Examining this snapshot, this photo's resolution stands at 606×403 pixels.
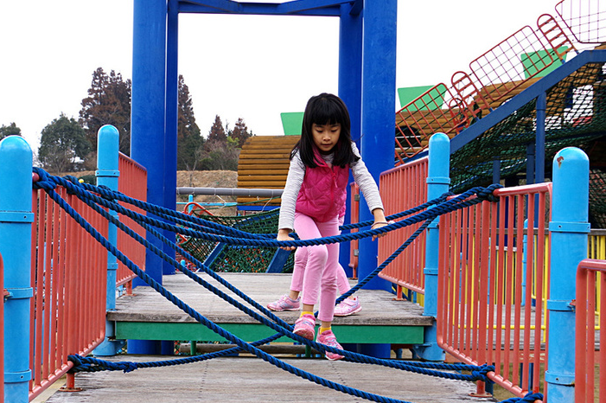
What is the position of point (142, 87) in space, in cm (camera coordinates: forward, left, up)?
(671, 161, 113)

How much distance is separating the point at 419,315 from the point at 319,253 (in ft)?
3.33

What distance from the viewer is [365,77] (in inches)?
279

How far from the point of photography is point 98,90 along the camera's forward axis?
6688cm

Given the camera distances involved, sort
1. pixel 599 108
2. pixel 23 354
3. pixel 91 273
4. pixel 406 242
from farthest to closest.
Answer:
pixel 599 108, pixel 406 242, pixel 91 273, pixel 23 354

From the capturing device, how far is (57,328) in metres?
3.25

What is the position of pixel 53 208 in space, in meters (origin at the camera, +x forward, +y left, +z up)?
(3.10, 1.17, -0.03)

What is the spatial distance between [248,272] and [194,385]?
5752 mm

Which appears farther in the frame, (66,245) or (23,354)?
(66,245)

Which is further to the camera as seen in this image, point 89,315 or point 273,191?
point 273,191

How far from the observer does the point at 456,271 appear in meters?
4.20

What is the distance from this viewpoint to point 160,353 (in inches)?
258

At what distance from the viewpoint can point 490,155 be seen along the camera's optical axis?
18614 millimetres

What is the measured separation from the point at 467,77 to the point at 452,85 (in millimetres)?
375

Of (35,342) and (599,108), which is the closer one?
(35,342)

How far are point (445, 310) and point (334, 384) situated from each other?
1.49 m

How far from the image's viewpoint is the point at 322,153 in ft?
15.1

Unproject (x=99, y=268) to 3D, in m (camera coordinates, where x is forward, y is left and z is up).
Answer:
(4.12, 1.26, -0.41)

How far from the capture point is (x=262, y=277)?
27.5 feet

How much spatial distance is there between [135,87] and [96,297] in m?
3.20

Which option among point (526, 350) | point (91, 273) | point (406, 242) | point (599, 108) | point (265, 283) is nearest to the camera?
point (526, 350)

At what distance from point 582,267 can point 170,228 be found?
1861 millimetres

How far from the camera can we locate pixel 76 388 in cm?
359
